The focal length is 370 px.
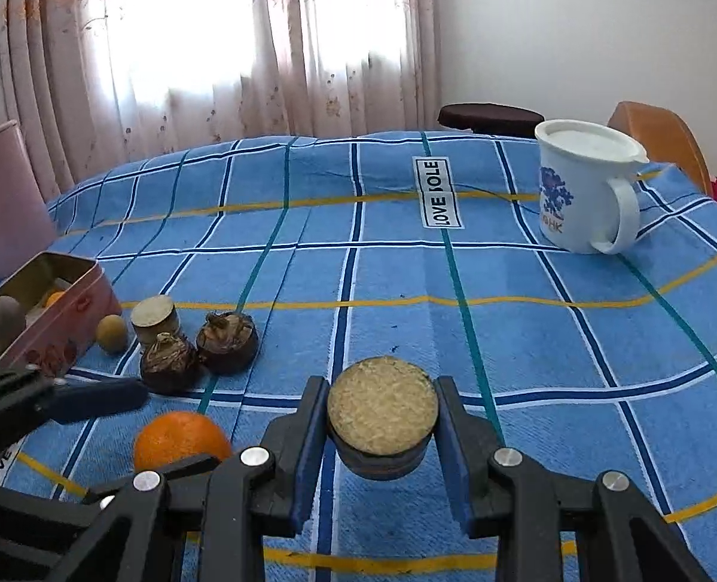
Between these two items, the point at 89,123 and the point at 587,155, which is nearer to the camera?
the point at 587,155

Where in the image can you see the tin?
(57, 311)

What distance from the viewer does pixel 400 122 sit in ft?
6.591

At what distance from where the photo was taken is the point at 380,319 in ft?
0.735

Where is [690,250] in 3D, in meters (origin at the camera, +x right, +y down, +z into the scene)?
(0.267, -0.034, 0.204)

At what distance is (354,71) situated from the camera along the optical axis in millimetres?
1633

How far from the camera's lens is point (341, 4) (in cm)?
139.2

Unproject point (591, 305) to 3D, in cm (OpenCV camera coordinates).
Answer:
(16.2, 1.0, 21.9)

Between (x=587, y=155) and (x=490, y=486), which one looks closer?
(x=490, y=486)

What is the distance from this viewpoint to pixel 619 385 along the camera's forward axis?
0.536 ft

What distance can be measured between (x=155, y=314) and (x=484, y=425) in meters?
0.205

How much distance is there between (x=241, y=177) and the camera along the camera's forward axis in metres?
0.393

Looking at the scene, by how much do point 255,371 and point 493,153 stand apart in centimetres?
31.3

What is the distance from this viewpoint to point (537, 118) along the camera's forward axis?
1.646 metres

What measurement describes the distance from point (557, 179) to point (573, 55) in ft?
7.261

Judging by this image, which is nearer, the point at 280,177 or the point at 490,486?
the point at 490,486

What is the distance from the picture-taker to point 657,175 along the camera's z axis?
0.908 feet

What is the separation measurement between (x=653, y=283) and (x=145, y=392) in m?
0.345
